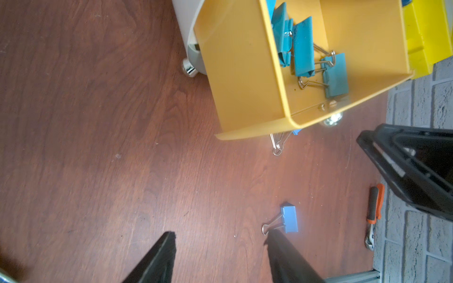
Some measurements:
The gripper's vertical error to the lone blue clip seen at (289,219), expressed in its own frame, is 17.9 cm down.
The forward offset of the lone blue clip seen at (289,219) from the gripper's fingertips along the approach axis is 15.8 cm.
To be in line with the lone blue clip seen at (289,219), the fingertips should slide 13.3 cm right.
